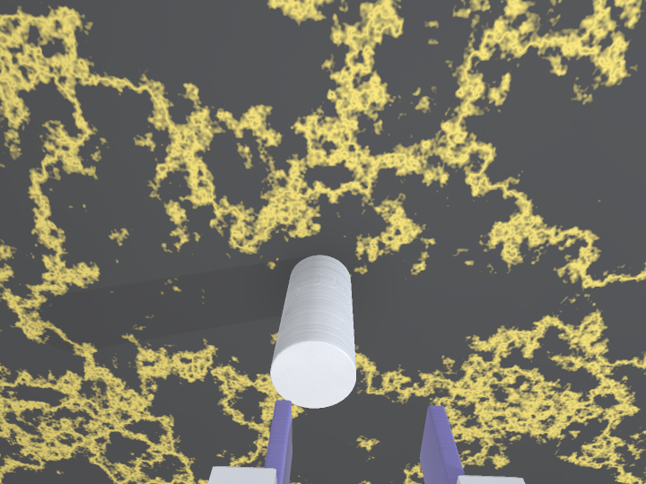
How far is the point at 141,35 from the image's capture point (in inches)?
7.93

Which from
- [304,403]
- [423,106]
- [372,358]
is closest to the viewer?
[304,403]

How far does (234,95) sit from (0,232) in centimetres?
16.5

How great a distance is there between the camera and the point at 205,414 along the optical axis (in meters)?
0.302

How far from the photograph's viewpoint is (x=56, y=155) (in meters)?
0.227

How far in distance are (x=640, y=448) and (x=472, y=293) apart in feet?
0.617

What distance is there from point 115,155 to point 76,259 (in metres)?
0.073

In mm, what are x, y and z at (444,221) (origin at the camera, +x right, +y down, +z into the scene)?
(69, -11, 235)

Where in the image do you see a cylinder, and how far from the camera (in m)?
(316, 335), 0.175 m

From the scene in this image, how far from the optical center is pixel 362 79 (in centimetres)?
20.6

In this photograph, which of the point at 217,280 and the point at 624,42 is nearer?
the point at 624,42

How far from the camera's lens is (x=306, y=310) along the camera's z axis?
19.3 cm

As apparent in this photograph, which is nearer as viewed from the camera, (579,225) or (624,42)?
(624,42)

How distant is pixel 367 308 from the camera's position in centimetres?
26.1

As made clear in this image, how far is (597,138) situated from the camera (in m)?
0.214

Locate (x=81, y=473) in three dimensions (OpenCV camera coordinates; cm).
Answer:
(-19.2, 18.4, 33.2)

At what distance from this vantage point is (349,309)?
0.211 metres

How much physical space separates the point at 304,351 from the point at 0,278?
21.3cm
